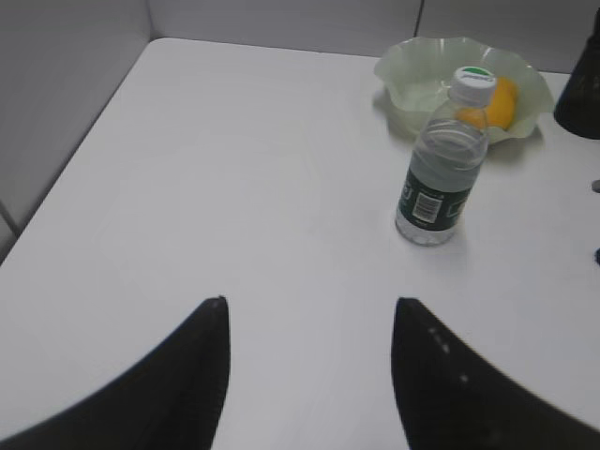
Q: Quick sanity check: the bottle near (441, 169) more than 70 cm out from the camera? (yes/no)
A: no
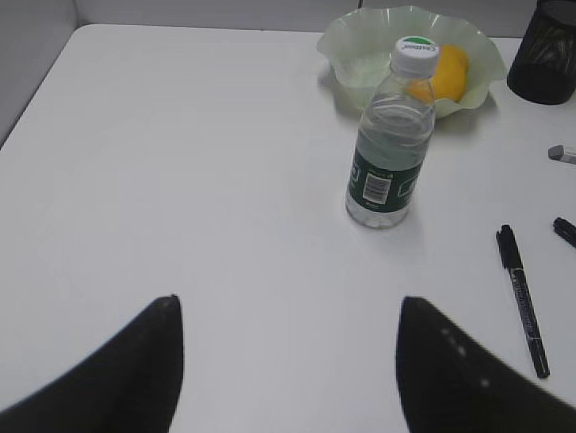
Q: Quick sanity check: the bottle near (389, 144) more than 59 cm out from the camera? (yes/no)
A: no
